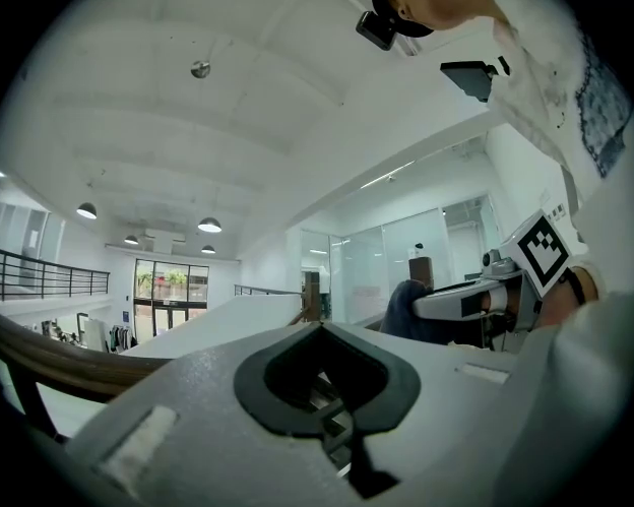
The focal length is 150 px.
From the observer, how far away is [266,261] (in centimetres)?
382.2

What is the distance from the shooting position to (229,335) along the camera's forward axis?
4.424ft

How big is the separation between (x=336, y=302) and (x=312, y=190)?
2764mm

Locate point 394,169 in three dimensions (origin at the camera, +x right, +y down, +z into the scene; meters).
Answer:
(0.728, -0.787, 1.234)

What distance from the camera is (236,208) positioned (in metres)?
4.381

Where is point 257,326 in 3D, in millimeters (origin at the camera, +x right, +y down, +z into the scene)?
(-651, 808, 1549)

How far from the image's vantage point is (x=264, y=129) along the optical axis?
2162mm

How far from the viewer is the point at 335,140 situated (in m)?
1.660

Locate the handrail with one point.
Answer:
[52, 357]

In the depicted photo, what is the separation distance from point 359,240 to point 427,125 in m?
2.994

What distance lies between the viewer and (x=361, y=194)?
3.650m

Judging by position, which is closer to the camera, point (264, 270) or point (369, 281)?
point (369, 281)

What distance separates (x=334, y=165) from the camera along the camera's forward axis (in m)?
1.637

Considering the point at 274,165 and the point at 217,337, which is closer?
the point at 217,337

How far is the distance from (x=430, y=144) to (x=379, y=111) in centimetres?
69.4

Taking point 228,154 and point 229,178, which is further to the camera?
point 229,178

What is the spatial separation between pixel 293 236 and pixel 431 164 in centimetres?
317.6

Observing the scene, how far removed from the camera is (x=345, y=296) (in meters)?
3.872
